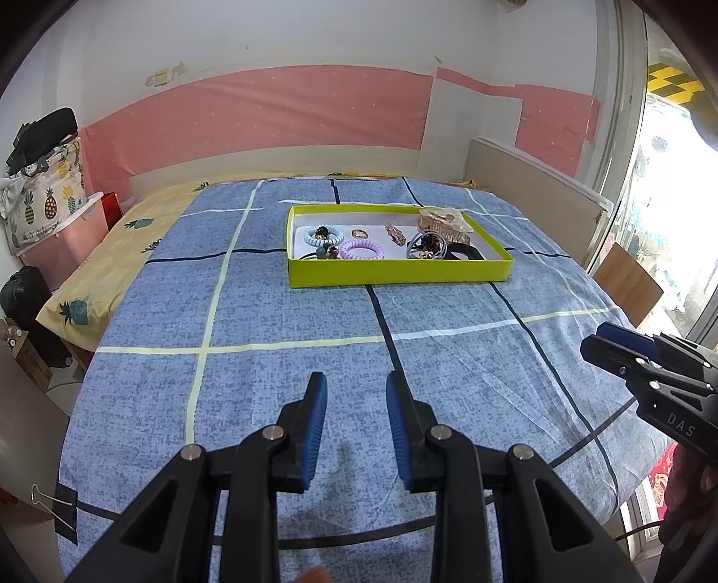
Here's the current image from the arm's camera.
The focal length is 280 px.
**Say how far the jewelry tray seen at [395, 269] is from the surface at [331, 203]. Use cm. Leave out the unit.**
24.3

**Is the jewelry tray seen at [395, 269] nearer than 40 cm to the camera or not? Answer yes or no.**
Yes

**depth of the surface at [331, 203] relative to the surface at [318, 316], how much more
Use cm. Leave out the unit.**
20.8

**which is nearer, the surface at [402, 380] or the surface at [316, 234]**
surface at [402, 380]

**Judge whether the surface at [469, 407] lies more than 30 cm away from the camera. Answer yes or no.**
No

**At what distance from the camera does the surface at [296, 301] appear? Use cm. Leave out the unit.**
26.6

**Depth to the surface at [247, 283], please. Use cm. Leave out the unit.**
28.0

**So how far is the surface at [318, 316] from the surface at [469, 407]? Use cm. Leave out the unit.**
15.3

